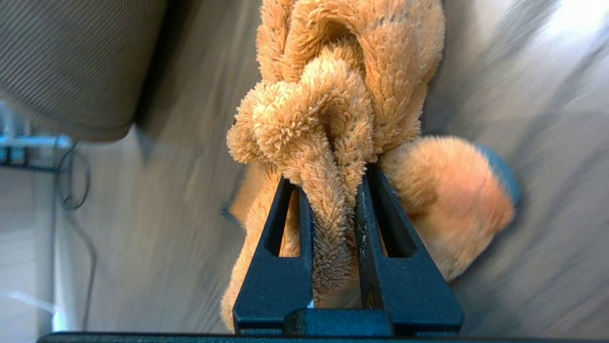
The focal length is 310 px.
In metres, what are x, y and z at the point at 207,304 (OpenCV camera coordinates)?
(-0.079, 0.105, 0.241)

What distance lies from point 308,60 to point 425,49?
0.039 meters

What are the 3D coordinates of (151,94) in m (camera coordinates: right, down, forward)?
(-0.164, -0.082, 0.321)

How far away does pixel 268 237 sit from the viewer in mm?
86

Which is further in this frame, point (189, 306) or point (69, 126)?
point (69, 126)

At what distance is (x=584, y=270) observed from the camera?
80mm

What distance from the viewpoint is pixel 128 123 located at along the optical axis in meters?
0.356

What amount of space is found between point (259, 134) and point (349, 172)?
0.031 m

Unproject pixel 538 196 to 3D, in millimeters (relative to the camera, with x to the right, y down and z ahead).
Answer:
(66, 7, 86)

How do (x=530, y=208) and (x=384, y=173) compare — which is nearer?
(x=530, y=208)

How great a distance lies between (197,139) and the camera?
0.245m

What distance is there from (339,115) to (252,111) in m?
0.027

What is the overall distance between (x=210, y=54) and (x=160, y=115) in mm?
111

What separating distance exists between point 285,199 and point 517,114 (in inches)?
2.93

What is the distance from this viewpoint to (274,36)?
10.7cm

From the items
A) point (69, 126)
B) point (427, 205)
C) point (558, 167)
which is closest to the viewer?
point (558, 167)

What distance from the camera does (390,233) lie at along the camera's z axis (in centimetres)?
9.3

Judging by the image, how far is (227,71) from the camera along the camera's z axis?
8.25 inches

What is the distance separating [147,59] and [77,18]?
0.069 meters

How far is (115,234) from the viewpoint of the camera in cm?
41.5

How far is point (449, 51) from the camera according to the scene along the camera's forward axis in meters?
0.103

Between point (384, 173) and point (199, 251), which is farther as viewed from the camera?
point (199, 251)

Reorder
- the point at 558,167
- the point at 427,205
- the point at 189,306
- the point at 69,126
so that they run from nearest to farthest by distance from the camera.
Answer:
the point at 558,167 → the point at 427,205 → the point at 189,306 → the point at 69,126
